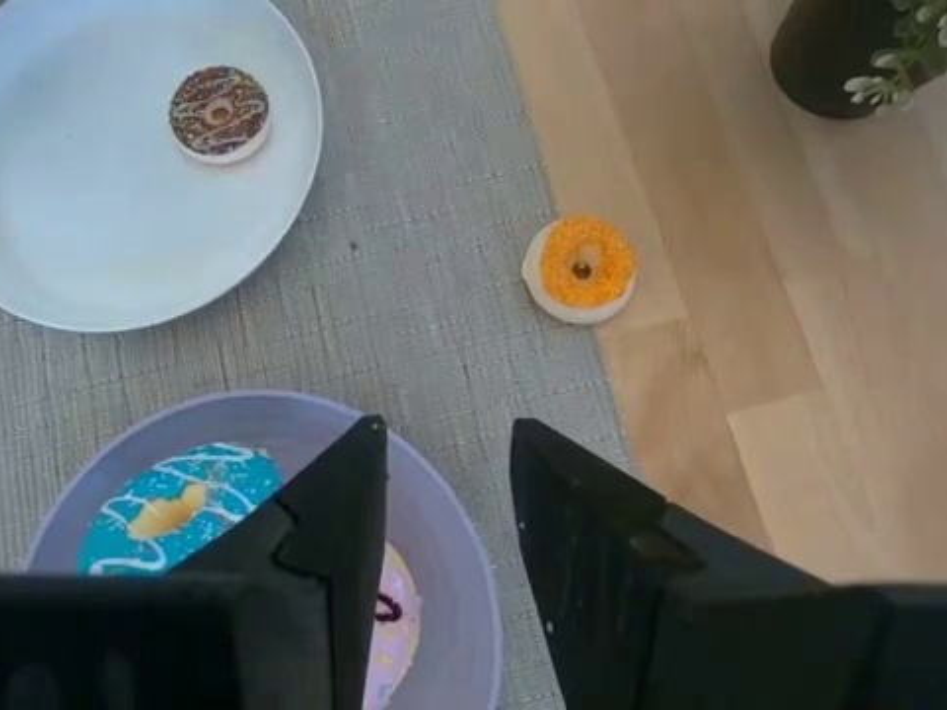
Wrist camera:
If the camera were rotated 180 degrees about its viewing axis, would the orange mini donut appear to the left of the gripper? yes
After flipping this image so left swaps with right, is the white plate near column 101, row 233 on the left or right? right
